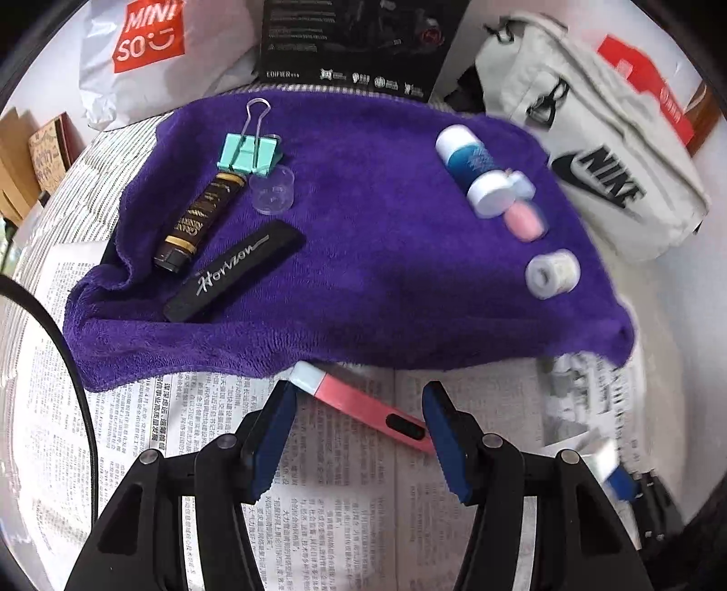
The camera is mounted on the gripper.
What's the distance to the teal binder clip seen at 248,152 from the camera position? Give it in centimeters. Number only.
15.7
At what distance from the camera does the purple towel seen at 385,272 appear? Give it in centimeters. Number only.
15.2
Which one is closer to the lens, the blue-and-white bottle seen at 473,167 or the black case seen at 233,271, in this image?
black case
How far back from the lens is the small white jar seen at 552,272? Give it in centimeters. Number only.
14.9
Tell me how far into the scene the brown tube seen at 200,221 sits, measured from the camera. Give it in centimeters. Number only.
13.4
Now find how far the purple towel seen at 385,272 is from the blue-and-white bottle seen at 473,167. Give it in centimeters. Number only.
10.8
